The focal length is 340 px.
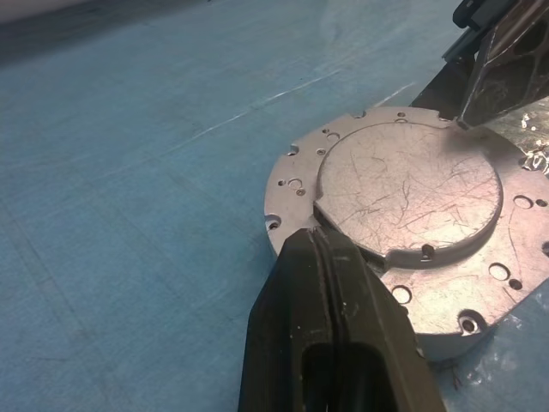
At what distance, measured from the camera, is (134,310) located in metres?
0.14

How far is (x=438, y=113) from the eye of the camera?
13.5 centimetres

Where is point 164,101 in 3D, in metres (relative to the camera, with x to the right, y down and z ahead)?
(-0.087, -0.083, 0.262)

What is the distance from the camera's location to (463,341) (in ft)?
0.29

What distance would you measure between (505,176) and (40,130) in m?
0.29

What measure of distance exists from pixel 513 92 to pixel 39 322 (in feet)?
0.65

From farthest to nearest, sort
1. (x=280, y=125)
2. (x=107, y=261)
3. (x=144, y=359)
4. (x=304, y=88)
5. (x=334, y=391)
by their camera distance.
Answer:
1. (x=304, y=88)
2. (x=280, y=125)
3. (x=107, y=261)
4. (x=144, y=359)
5. (x=334, y=391)

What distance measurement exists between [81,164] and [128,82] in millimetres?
114

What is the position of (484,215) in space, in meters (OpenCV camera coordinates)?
(0.063, 0.003, 0.100)

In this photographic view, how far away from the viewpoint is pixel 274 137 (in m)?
0.21

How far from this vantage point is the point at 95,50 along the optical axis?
0.35m

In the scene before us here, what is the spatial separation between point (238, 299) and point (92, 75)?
0.927 ft

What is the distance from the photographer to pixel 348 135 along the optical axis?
132mm

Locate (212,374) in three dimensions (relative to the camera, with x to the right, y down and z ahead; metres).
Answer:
(-0.022, 0.059, 0.118)

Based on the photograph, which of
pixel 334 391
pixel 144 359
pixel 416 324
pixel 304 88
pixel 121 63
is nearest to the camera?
pixel 334 391

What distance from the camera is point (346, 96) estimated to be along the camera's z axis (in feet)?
0.80

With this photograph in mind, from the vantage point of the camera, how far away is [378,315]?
0.06m

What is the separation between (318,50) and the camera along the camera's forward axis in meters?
0.31

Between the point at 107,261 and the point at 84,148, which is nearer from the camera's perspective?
the point at 107,261

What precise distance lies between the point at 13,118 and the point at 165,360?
0.838 feet

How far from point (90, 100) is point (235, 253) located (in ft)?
0.69

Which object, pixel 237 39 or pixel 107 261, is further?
pixel 237 39
